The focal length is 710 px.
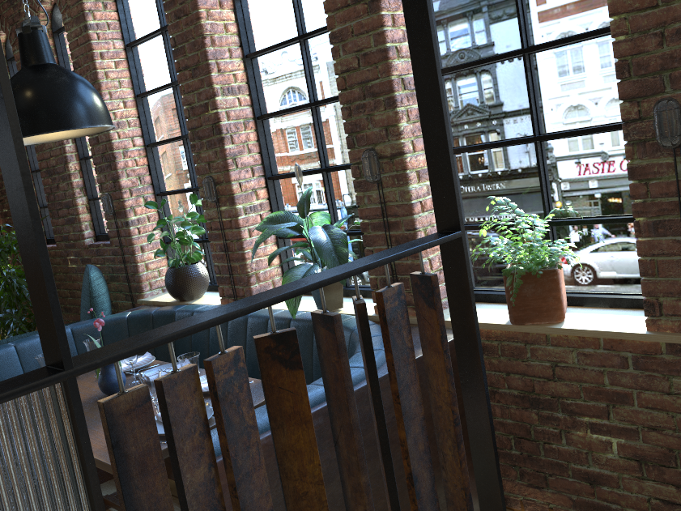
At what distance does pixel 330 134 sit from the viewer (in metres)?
3.65

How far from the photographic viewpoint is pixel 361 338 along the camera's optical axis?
1.07m

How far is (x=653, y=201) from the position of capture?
7.72 ft

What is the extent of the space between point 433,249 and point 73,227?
3.29m

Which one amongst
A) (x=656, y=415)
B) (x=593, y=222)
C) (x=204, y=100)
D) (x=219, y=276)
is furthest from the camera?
(x=219, y=276)

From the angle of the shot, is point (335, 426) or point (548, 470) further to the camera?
point (548, 470)

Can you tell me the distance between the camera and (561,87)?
277 centimetres

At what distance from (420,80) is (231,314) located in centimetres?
57

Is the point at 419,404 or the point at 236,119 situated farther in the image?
the point at 236,119

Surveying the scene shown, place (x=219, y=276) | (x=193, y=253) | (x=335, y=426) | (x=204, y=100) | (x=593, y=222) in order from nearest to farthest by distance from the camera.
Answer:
(x=335, y=426) → (x=593, y=222) → (x=204, y=100) → (x=219, y=276) → (x=193, y=253)

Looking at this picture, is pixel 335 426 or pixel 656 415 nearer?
pixel 335 426

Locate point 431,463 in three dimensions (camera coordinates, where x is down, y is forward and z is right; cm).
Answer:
(35, 120, 15)

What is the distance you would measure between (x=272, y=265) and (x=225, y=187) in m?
0.52

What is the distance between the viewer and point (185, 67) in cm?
390

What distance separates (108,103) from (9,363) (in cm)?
179

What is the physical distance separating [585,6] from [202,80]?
2.02 meters

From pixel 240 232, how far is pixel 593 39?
2.04 meters

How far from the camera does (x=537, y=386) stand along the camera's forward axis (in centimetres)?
280

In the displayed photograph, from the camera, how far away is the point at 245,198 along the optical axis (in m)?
3.92

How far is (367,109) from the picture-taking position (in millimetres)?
3072

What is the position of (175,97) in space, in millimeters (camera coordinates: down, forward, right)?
(-1009, 4483, -1057)

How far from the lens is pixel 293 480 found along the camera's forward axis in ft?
3.26

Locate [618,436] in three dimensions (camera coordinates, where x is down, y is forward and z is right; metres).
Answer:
(0.65, 2.62, 0.99)
